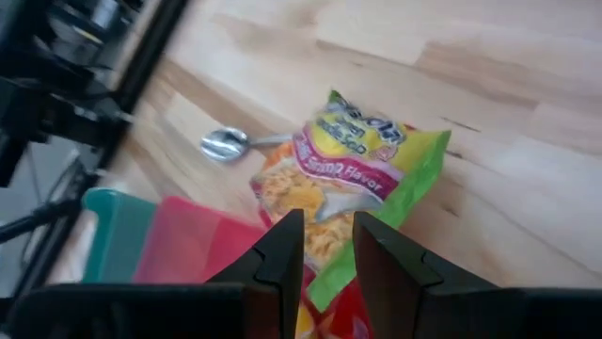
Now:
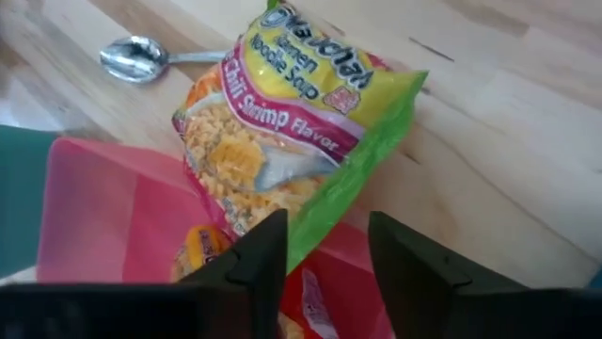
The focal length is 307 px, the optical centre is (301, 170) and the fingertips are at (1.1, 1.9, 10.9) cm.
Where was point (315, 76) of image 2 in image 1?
[364, 139]
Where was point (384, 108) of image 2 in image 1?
[417, 157]
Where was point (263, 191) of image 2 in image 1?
[322, 222]
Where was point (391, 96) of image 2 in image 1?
[422, 148]
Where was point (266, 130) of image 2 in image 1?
[325, 177]
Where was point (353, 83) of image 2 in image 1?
[392, 142]
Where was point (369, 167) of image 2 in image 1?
[408, 204]
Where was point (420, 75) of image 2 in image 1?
[443, 133]
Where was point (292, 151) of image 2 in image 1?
[345, 191]
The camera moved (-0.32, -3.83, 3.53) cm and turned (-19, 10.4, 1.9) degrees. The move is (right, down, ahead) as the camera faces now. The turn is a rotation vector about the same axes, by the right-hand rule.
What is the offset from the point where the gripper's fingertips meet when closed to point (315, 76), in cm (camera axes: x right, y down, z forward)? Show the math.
In image 1: (364, 139)
Lens distortion: small
With the camera's turn undone = (364, 139) rotated by (19, -10.4, -1.9) degrees = (307, 29)
Shift in y = 29 - 76 = -47 px
Pixels from centre = 29 - 170 = -141 px
Depth = (focal length * move down - pixels from centre * move ahead) / shift = (307 * (-3.83) - (-141) * 3.53) / (-47) = (-1175.81 - (-497.73)) / (-47) = -678.08 / (-47) = 14.4 cm
Right of the camera = (x - centre x) * depth / focal length = (315 - 301) * 14.4 / 307 = 0.7 cm
Down from the camera = (y - centre y) * depth / focal length = (76 - 170) * 14.4 / 307 = -4.4 cm
From the fingertips = (right, down, depth) - fingertips = (0.7, -4.4, 14.4) - (1.1, 1.9, 10.9) = (-0.4, -6.3, 3.5) cm
Would closing now pinch that exact spot? no
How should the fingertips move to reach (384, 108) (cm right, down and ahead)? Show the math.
In image 1: (417, 157)
Lens distortion: small
With the camera's turn undone = (417, 157) rotated by (19, -10.4, -1.9) degrees = (360, 50)
Shift in y = 50 - 108 = -58 px
Pixels from centre = 50 - 170 = -120 px
Depth = (focal length * move down - pixels from centre * move ahead) / shift = (307 * (-3.83) - (-120) * 3.53) / (-58) = (-1175.81 - (-423.6)) / (-58) = -752.21 / (-58) = 13.0 cm
Right of the camera = (x - centre x) * depth / focal length = (384 - 301) * 13.0 / 307 = 3.5 cm
Down from the camera = (y - centre y) * depth / focal length = (108 - 170) * 13.0 / 307 = -2.6 cm
From the fingertips = (right, down, depth) - fingertips = (3.5, -2.6, 13.0) - (1.1, 1.9, 10.9) = (2.4, -4.5, 2.1) cm
Would closing now pinch that exact spot? no
